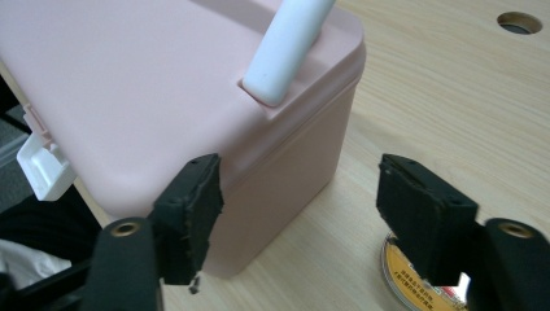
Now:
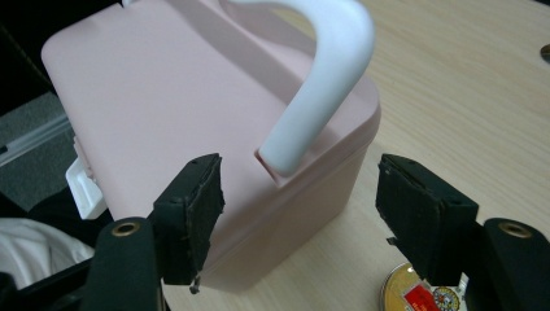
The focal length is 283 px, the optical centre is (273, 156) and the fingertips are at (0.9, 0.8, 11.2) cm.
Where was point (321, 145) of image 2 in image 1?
[307, 76]
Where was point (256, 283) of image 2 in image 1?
[248, 264]
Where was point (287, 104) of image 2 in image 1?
[265, 31]
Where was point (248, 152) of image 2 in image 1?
[230, 84]
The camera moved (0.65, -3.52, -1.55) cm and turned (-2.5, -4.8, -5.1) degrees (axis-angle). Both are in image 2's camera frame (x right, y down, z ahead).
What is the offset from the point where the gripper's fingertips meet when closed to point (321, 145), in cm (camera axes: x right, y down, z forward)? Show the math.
In image 1: (307, 76)
Lens distortion: small
With the camera's turn undone = (307, 76) rotated by (2.5, 4.8, 5.1) degrees = (340, 66)
Shift in y = 66 - 145 = -79 px
Pixels from centre = 66 - 156 = -90 px
Depth = (focal length * move down - pixels from centre * move ahead) / shift = (283 * (-3.52) - (-90) * (-1.55)) / (-79) = (-996.16 - 139.5) / (-79) = -1135.66 / (-79) = 14.4 cm
Right of the camera = (x - centre x) * depth / focal length = (321 - 273) * 14.4 / 283 = 2.4 cm
Down from the camera = (y - centre y) * depth / focal length = (145 - 156) * 14.4 / 283 = -0.6 cm
Offset = (right, down, depth) - fingertips = (2.4, -0.6, 14.4) - (0.9, 0.8, 11.2) = (1.5, -1.4, 3.2) cm
Would closing now pinch that exact spot? no
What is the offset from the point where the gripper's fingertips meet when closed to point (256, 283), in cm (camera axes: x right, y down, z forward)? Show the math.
In image 1: (248, 264)
Lens distortion: small
With the camera's turn undone = (248, 264) rotated by (2.5, 4.8, 5.1) degrees = (263, 248)
Shift in y = 248 - 283 = -35 px
Pixels from centre = 248 - 156 = 92 px
Depth = (focal length * move down - pixels from centre * move ahead) / shift = (283 * (-3.52) - 92 * (-1.55)) / (-35) = (-996.16 - (-142.6)) / (-35) = -853.56 / (-35) = 24.4 cm
Right of the camera ~ -1.5 cm
Down from the camera ~ 11.1 cm
Offset = (right, down, depth) - fingertips = (-1.5, 11.1, 24.4) - (0.9, 0.8, 11.2) = (-2.4, 10.3, 13.2) cm
Would closing now pinch that exact spot? no
